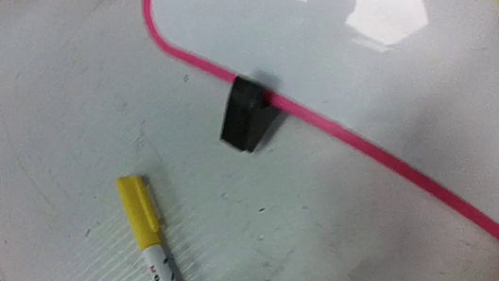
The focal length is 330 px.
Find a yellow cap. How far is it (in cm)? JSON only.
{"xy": [133, 195], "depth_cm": 16.2}
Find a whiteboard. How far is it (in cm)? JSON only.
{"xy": [408, 55], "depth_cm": 9.5}
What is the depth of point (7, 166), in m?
0.201
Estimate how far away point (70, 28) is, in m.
0.228
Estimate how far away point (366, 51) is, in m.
0.104
